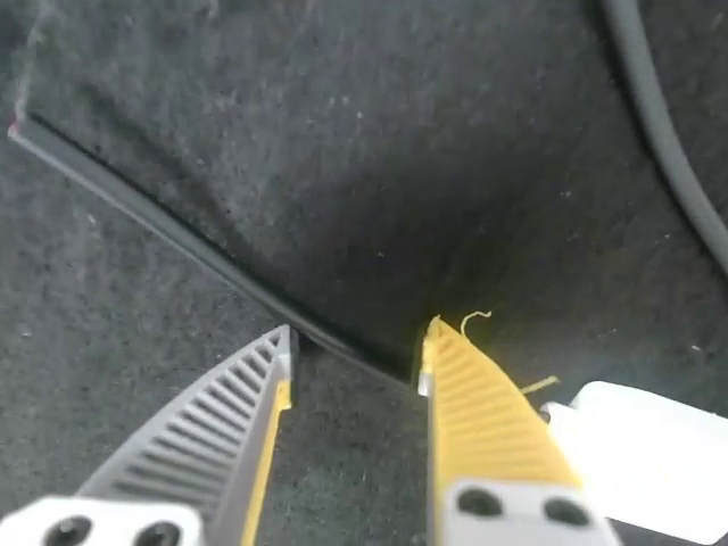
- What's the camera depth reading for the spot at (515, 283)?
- About 0.117m
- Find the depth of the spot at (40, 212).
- About 0.107m
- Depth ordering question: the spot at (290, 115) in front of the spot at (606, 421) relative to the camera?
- Yes
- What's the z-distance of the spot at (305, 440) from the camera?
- About 0.143m
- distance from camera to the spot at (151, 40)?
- About 0.089m
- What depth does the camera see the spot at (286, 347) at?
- About 0.113m
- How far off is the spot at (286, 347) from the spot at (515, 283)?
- About 0.053m
